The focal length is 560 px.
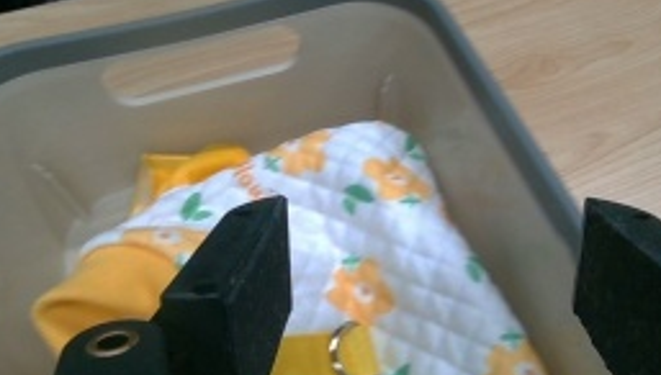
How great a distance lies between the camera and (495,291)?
199 mm

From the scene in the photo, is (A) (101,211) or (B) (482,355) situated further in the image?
(A) (101,211)

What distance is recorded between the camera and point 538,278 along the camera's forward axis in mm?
185

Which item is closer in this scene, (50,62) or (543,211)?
(543,211)

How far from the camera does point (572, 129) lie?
293 mm

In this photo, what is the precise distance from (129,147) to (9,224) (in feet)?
0.192

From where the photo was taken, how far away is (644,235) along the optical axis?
0.082 meters

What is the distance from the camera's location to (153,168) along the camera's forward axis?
0.877 ft

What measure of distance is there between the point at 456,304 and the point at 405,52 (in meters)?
0.115

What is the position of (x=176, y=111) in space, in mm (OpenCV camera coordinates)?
(-68, -34, 259)

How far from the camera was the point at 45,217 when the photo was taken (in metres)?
0.264

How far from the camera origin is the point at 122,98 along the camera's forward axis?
24.8 centimetres

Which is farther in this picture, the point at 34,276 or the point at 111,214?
the point at 111,214

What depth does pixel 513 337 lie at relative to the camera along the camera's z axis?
0.190m

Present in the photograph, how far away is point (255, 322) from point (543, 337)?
0.144m

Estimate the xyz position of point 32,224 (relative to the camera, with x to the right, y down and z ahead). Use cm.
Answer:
(-12.8, 1.6, 25.1)

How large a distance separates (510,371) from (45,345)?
180 mm

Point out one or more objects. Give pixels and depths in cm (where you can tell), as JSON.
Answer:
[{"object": "small metal ring", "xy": [351, 355]}, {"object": "quilted white cloth", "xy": [441, 324], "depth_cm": 19.8}]
